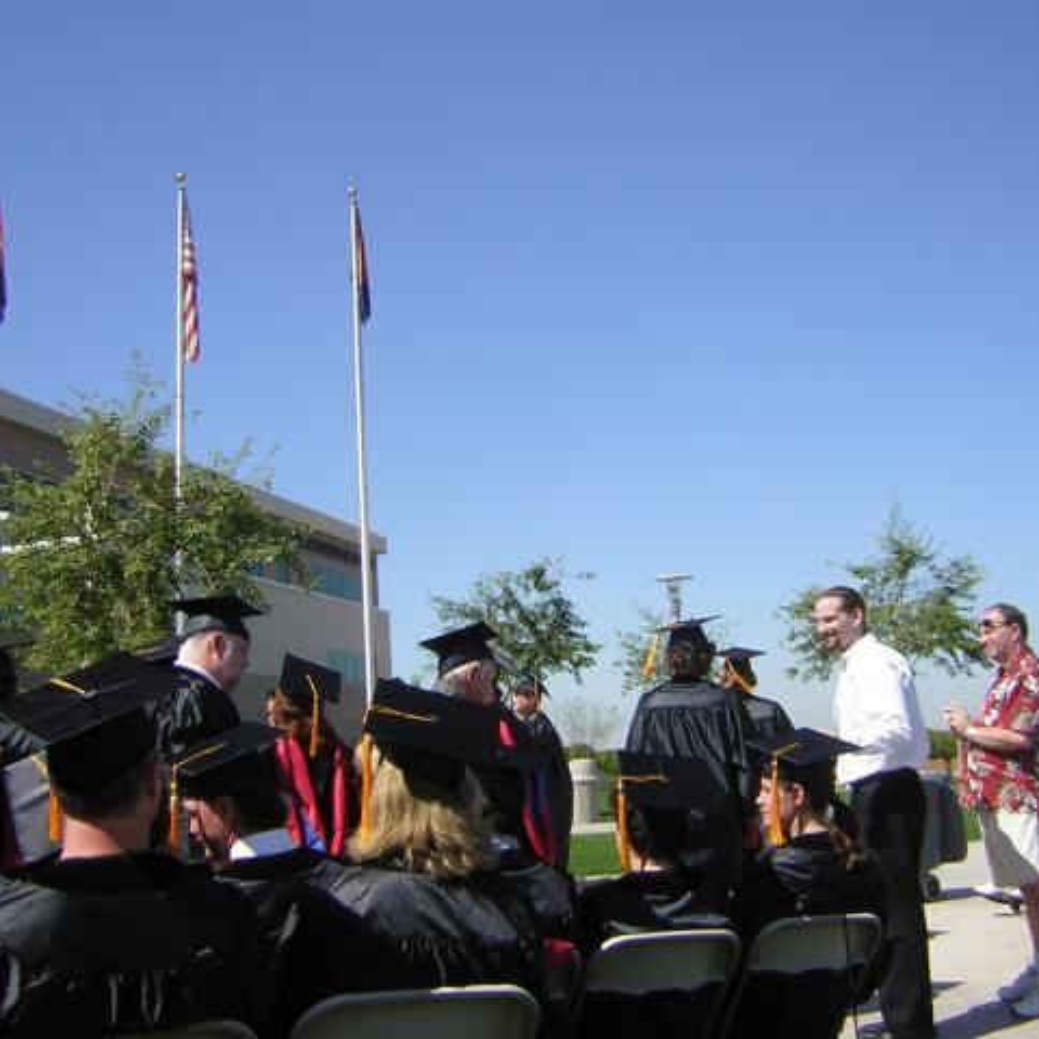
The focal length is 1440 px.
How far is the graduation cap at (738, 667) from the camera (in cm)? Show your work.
Edge pixels: (717, 655), (764, 655)
True span ≈ 23.9 cm
Span in the image = 764 − 717 = 47 px
Depth = focal length × true span / span in the image = 1440 × 23.9 / 47 = 732.3 cm
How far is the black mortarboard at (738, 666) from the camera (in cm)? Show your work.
Edge pixels: (717, 655), (764, 655)
True span ≈ 23.9 cm
Span in the image = 764 − 717 = 47 px
Depth = focal length × true span / span in the image = 1440 × 23.9 / 47 = 732.3 cm
